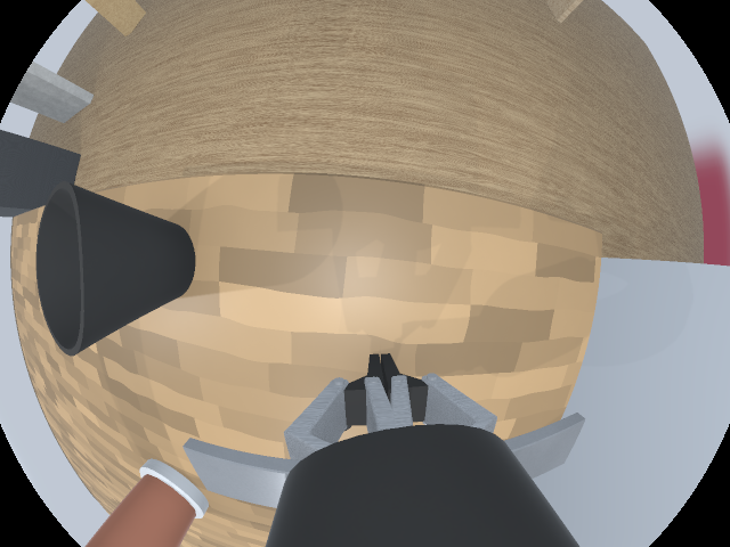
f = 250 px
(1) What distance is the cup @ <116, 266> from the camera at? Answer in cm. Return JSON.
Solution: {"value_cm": 6.0}
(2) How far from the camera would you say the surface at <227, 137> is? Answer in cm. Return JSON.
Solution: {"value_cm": 68.4}
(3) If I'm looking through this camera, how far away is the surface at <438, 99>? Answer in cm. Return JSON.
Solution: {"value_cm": 69.8}
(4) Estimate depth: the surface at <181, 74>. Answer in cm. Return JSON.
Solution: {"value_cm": 63.8}
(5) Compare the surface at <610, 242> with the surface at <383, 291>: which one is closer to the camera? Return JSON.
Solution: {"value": "surface at <383, 291>"}
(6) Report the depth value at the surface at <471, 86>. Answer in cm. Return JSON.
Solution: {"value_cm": 69.4}
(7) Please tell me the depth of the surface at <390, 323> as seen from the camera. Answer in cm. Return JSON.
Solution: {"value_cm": 13.6}
